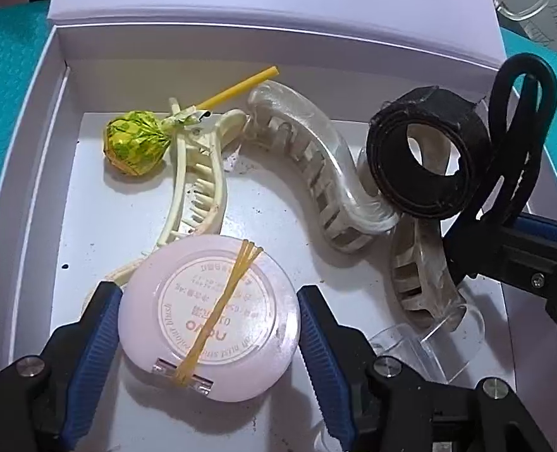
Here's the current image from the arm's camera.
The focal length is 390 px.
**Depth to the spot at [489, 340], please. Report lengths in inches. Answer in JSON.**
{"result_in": 6.6}

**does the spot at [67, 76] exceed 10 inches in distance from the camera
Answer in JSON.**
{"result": false}

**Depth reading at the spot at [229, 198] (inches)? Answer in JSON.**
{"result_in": 6.4}

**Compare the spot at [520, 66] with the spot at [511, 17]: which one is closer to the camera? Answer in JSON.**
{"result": "spot at [520, 66]"}

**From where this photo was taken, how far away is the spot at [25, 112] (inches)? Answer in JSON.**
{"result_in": 3.9}

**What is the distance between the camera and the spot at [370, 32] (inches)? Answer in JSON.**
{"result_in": 5.8}

